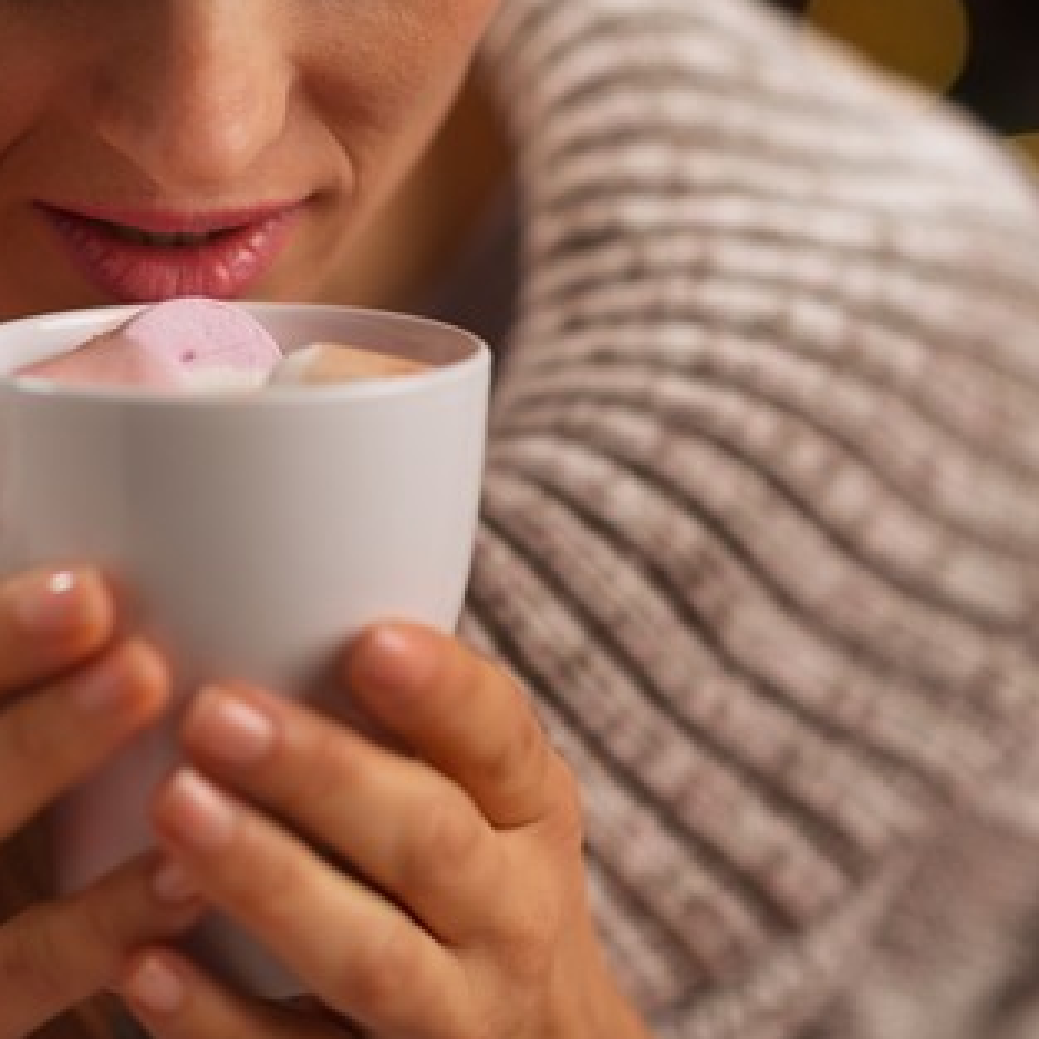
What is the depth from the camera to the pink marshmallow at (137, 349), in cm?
48.7
